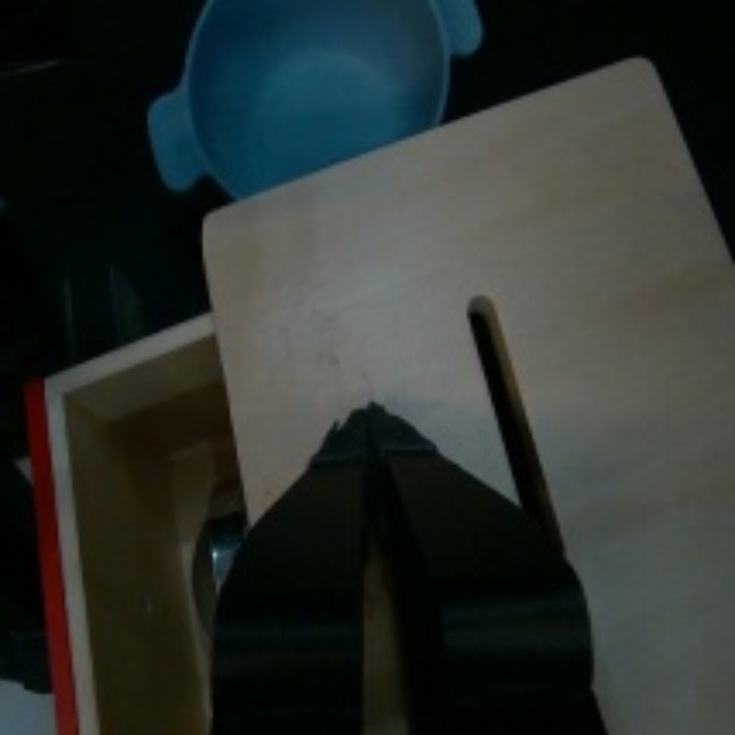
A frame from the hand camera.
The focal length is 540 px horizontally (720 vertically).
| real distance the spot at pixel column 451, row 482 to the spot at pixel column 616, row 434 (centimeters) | 6.2 |
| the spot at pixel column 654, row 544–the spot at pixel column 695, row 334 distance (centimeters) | 4.4 |
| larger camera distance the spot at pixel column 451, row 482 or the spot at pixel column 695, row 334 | spot at pixel column 695, row 334 |
